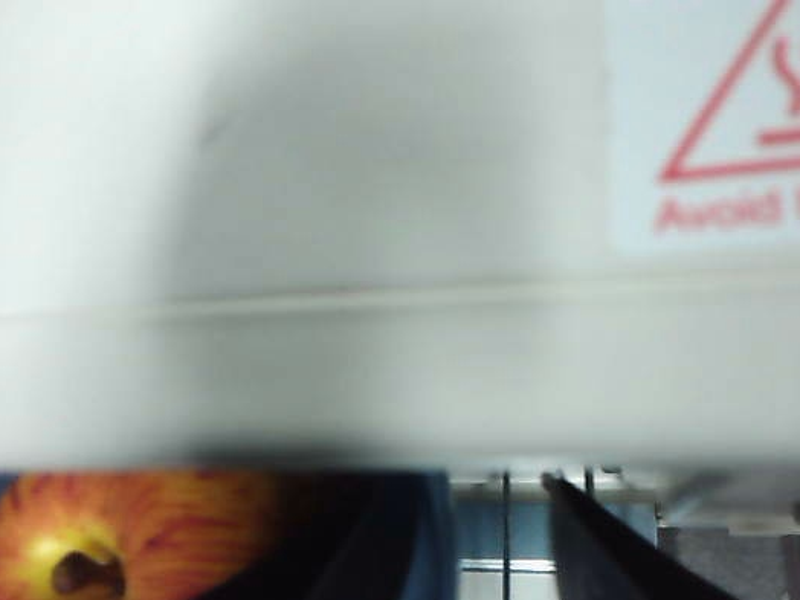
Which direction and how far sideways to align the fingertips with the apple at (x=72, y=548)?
left by 7.0 centimeters
